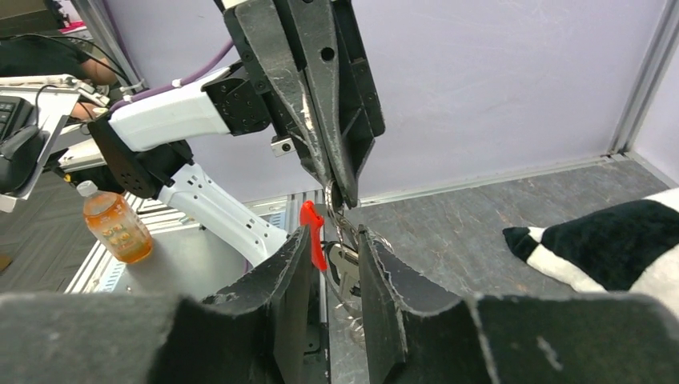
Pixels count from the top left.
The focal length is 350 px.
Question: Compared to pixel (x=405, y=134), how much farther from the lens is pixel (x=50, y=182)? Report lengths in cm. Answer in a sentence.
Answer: Pixel (x=50, y=182) sits 206.5 cm further back.

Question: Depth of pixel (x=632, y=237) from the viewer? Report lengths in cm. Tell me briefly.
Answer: 45.7 cm, roughly.

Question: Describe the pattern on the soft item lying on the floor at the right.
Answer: Dark and white patches

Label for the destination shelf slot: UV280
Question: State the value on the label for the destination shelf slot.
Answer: The label for the destination shelf slot reads UV280.

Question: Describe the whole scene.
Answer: A black and white robotic arm reaches in from the upper left over a grey floor, with dark gripper fingers along the bottom edge and a small red item near the centre. A bottle of orange liquid stands on the left near some equipment, and part of a person is visible in the upper left corner. Pale panels line the back, and a dark and white soft item lies on the right.

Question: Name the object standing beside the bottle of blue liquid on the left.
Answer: The bottle's liquid is orange, not blue.

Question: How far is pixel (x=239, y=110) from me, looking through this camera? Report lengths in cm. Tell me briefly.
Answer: Depth: 32.4 cm.

